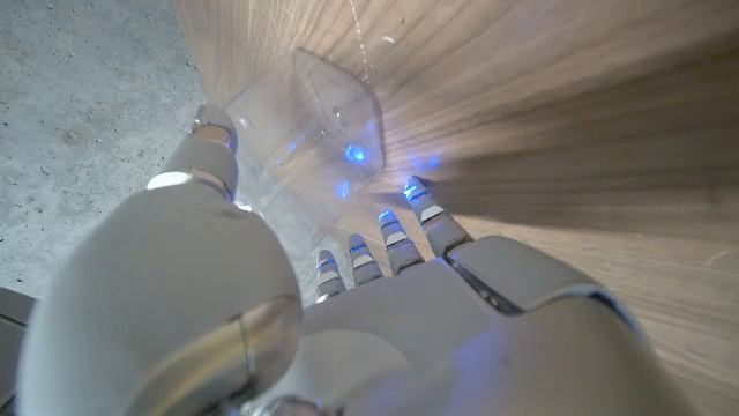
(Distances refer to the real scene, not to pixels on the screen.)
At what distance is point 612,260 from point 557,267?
84 mm

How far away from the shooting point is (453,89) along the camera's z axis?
114 mm

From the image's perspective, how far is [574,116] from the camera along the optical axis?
9.0 centimetres

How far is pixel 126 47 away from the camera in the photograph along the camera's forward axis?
522mm

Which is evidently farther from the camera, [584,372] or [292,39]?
[292,39]

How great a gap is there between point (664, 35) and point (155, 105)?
75.1cm

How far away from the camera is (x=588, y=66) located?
77 mm

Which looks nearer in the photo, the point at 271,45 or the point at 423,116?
the point at 423,116

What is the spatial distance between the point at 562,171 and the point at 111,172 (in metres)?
0.77

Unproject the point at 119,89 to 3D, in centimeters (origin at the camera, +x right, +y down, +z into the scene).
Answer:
(-50.5, -23.7, 53.5)

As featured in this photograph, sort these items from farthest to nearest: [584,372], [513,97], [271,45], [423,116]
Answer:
[271,45], [423,116], [513,97], [584,372]

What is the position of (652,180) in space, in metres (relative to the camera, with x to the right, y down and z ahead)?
(0.098, -0.010, 0.088)

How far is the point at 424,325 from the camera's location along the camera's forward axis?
0.06 m

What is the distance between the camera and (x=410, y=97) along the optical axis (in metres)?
0.13

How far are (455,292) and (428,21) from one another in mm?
92

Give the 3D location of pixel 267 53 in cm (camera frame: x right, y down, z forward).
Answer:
(-7.8, -12.0, 21.0)

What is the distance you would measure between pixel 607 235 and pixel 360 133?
123mm

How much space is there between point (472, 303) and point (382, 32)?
0.11 meters

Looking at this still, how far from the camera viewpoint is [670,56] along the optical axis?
6.5 cm

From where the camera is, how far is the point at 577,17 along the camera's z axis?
0.232 feet

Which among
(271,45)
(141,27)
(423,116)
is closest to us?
(423,116)

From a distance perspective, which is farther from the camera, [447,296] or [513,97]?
[513,97]

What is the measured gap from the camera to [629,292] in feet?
0.41
